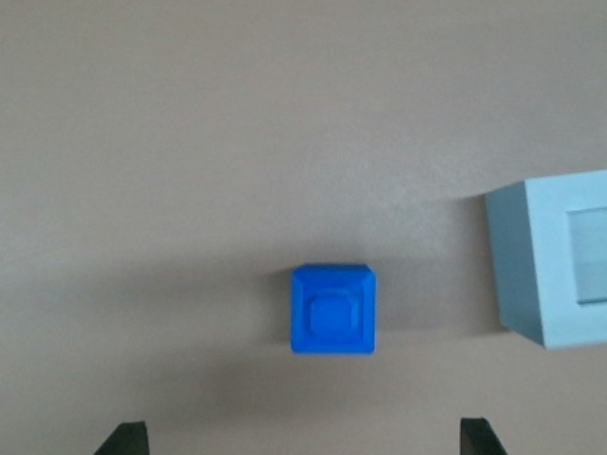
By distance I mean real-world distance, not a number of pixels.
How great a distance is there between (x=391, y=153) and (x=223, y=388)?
19.2cm

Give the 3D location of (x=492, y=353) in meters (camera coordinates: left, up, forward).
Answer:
(-0.126, -0.084, 0.340)

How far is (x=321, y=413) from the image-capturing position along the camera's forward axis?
346 millimetres

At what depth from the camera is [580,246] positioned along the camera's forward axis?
26.7cm

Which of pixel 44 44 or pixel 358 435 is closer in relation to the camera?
pixel 358 435

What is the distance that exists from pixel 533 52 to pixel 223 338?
0.283 metres

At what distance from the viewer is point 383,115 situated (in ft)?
1.151

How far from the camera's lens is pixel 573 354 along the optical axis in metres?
0.336

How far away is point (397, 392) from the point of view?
344 mm

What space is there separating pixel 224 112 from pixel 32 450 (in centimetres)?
25.9

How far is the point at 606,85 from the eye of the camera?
13.42 inches

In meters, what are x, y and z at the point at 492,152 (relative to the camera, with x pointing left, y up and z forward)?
(-0.127, 0.050, 0.345)

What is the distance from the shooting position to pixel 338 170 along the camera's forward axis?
352mm

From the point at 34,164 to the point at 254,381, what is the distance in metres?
0.207

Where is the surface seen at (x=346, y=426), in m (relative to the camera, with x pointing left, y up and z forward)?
(-0.029, -0.132, 0.345)

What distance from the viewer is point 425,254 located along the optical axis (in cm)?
34.6

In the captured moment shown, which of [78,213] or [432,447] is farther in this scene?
[78,213]

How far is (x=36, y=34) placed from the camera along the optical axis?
1.208 ft

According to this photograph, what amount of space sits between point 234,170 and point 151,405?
0.166 m

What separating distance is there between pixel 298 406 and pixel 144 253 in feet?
0.474

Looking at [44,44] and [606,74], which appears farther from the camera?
[44,44]
